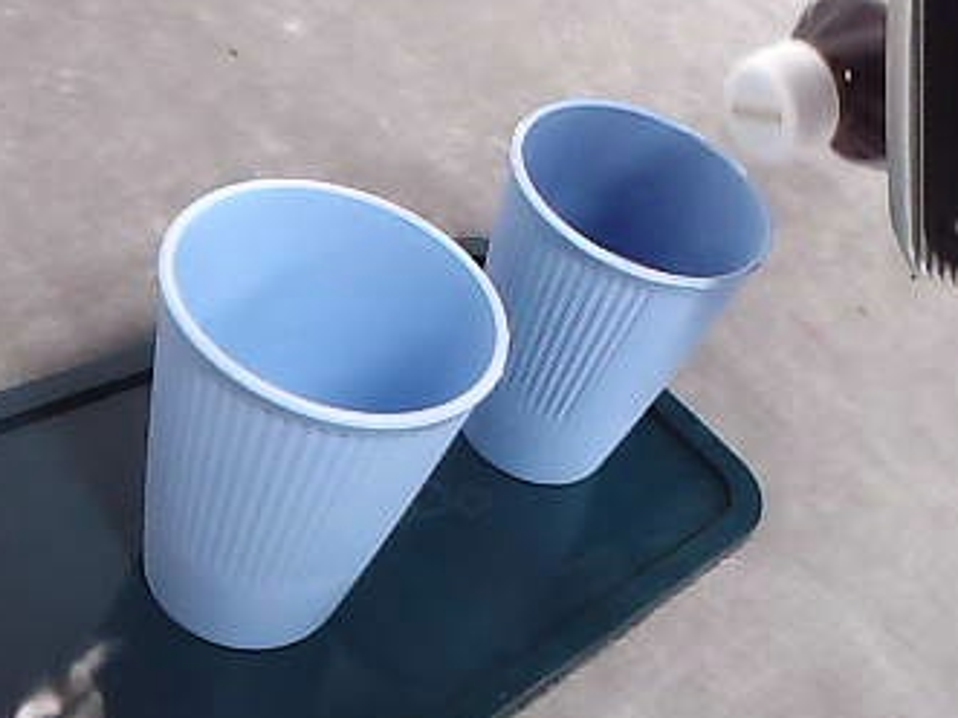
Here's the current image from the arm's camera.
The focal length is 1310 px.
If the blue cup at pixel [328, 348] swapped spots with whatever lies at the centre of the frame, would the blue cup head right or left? right
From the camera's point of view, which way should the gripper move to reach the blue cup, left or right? left
